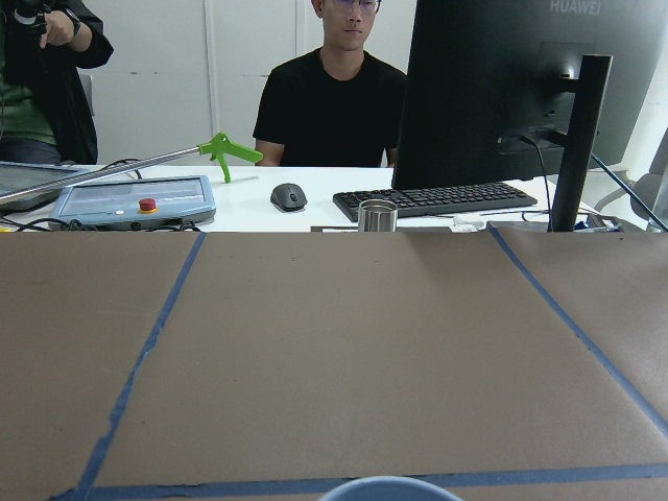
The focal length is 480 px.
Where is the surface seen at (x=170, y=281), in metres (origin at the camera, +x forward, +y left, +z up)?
(0.529, 0.180, -0.035)

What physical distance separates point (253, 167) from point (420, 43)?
2.437 feet

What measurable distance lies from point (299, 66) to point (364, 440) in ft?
4.32

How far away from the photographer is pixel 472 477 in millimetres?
308

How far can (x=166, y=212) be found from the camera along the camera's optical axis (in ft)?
2.96

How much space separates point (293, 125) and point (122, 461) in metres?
1.25

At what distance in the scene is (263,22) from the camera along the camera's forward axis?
2249 mm

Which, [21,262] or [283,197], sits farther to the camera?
[283,197]

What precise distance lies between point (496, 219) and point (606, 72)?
36.3 cm

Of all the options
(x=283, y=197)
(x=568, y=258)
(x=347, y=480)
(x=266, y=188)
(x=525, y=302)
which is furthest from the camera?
(x=266, y=188)

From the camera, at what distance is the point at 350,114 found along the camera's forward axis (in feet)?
4.77

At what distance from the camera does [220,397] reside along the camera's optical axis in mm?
369

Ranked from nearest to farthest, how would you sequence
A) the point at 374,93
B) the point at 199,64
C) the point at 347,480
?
the point at 347,480 < the point at 374,93 < the point at 199,64

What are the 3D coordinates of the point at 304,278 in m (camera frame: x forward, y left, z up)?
(0.542, 0.035, -0.033)

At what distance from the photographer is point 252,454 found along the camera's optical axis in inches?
12.61

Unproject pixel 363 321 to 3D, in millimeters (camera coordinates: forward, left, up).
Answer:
(468, -28, -71)

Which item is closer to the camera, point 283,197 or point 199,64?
point 283,197

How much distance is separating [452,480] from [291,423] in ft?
0.38

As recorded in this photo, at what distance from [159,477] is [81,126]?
1.56 metres

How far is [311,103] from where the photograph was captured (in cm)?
143.7

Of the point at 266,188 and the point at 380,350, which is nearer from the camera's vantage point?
the point at 380,350

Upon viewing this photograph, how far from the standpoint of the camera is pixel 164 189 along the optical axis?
1.02m

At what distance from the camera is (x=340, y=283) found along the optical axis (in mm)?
535
